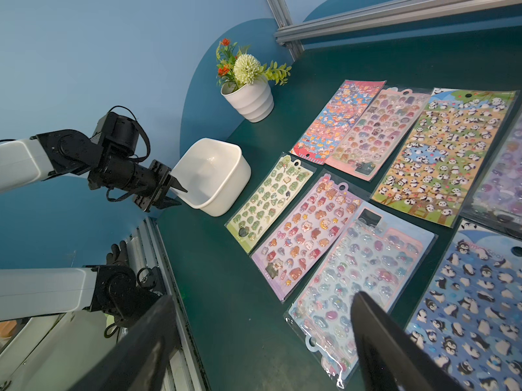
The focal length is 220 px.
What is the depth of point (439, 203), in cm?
28.6
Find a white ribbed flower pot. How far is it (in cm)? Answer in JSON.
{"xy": [252, 99], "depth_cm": 57.3}
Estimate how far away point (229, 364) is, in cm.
32.0
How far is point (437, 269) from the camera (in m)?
0.25
